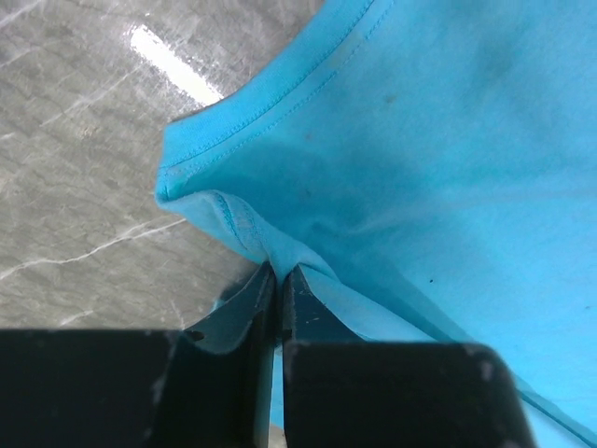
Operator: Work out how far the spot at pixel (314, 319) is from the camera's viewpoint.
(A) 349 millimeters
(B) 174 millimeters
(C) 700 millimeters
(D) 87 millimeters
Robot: (D) 87 millimeters
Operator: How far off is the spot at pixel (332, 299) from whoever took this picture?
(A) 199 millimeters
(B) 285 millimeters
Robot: (A) 199 millimeters
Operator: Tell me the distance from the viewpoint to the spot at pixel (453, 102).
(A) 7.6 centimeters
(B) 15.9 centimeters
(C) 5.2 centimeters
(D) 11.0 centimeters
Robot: (B) 15.9 centimeters
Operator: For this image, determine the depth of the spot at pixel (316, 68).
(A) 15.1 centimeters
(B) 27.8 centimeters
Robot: (A) 15.1 centimeters
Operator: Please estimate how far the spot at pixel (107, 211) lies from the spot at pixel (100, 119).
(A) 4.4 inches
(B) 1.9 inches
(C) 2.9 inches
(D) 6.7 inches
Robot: (B) 1.9 inches
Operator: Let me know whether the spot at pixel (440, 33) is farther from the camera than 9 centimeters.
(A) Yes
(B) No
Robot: (A) Yes
